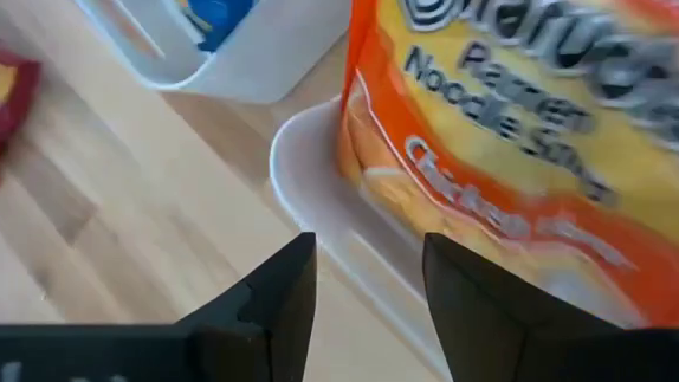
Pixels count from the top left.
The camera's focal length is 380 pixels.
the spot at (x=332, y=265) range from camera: 8.5 inches
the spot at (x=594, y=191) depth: 3.5 inches
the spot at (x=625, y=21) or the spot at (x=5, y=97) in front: the spot at (x=625, y=21)
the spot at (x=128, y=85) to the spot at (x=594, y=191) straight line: 10.8 inches
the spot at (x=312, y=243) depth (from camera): 3.8 inches
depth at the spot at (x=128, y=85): 10.1 inches
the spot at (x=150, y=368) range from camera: 1.3 inches
